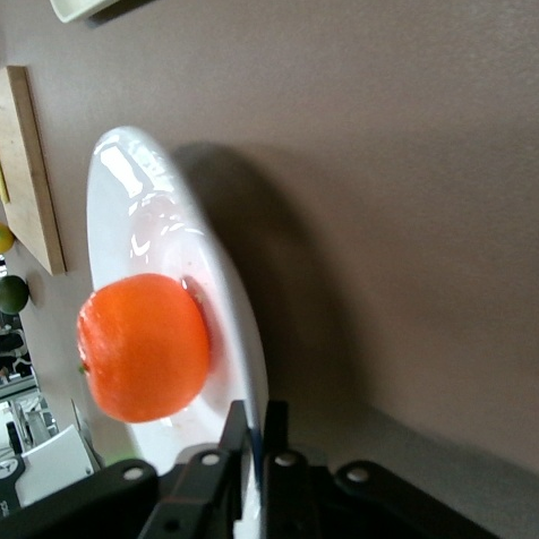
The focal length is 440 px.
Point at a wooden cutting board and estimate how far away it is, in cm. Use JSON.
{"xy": [30, 210], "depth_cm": 54.9}
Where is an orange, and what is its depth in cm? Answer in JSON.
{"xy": [143, 341], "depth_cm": 19.0}
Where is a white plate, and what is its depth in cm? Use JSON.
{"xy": [147, 227], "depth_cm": 23.4}
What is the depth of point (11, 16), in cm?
45.0
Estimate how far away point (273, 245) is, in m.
0.181
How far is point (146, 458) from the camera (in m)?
0.295
